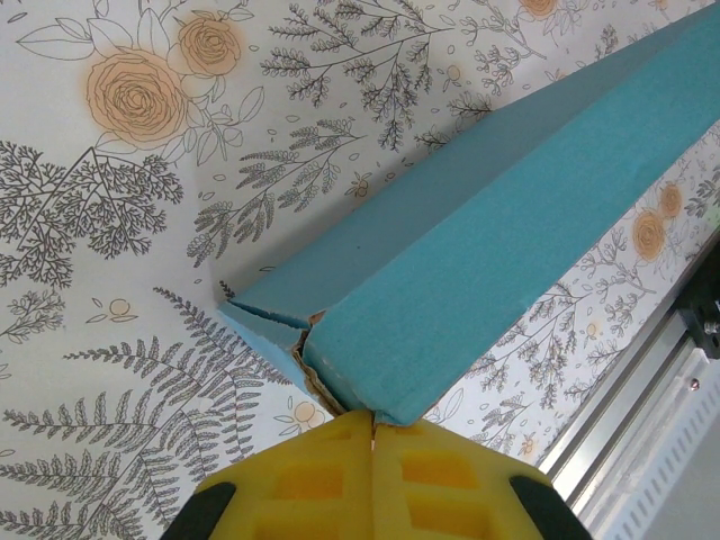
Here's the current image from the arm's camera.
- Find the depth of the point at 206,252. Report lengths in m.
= 0.201
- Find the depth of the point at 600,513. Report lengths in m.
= 0.320
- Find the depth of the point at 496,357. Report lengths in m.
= 0.276
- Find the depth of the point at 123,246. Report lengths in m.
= 0.187
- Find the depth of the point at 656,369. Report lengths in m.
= 0.349
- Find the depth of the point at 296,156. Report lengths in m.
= 0.219
